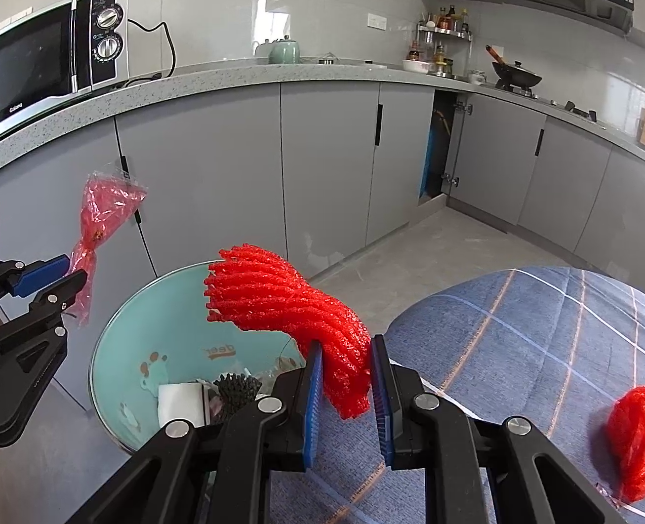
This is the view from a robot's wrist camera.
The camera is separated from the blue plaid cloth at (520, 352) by 20.2 cm.
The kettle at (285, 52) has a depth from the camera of 107.4 cm.
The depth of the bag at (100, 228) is 18.2 cm.
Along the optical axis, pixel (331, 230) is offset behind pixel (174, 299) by 76.6 cm.
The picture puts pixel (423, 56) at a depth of 169.9 cm.
